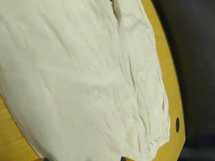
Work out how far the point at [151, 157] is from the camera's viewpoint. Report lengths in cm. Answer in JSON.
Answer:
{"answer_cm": 28.3}
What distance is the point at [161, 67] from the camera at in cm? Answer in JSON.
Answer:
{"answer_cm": 46.7}
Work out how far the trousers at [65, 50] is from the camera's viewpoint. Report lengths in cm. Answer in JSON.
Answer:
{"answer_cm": 17.4}
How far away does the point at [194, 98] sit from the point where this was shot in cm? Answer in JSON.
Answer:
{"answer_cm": 62.0}
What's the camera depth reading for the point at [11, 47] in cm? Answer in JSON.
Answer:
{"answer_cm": 12.6}
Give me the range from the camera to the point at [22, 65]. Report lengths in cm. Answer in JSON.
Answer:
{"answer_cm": 13.2}
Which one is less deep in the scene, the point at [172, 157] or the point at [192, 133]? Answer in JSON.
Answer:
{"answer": "point at [172, 157]"}
